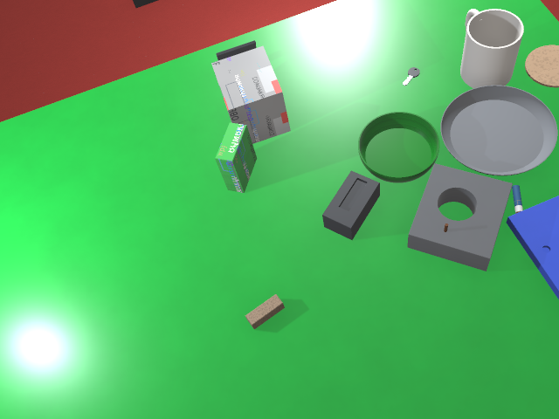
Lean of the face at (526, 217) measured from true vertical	90°
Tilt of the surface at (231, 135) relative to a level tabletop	0°
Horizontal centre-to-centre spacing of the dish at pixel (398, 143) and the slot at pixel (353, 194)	113 millimetres
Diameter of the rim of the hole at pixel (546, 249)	11 millimetres
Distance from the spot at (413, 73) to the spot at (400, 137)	132 millimetres
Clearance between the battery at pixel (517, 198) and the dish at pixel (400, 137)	114 millimetres
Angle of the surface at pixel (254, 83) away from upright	90°
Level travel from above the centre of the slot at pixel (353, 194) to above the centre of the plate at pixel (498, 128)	247 millimetres
